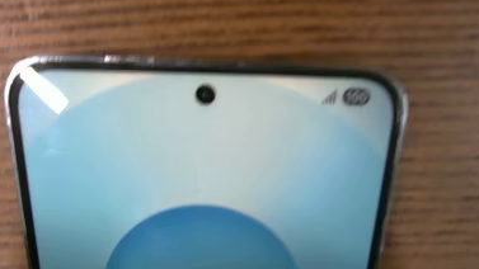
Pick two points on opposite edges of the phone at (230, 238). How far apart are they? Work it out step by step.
Physical span ≈ 7.1 cm
Edges: (27, 238), (381, 238)
Apparent span = 381 - 27 = 354 px
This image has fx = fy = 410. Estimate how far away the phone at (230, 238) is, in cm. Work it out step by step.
Distance from the camera = focal length * physical span / apparent span = 410 * 7.1 / 354 = 8.2 cm
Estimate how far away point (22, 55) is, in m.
0.076
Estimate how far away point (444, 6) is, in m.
0.076
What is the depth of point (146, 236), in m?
0.081
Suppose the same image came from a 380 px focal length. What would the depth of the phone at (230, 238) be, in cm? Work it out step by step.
Distance from the camera = focal length * physical span / apparent span = 380 * 7.1 / 354 = 7.6 cm
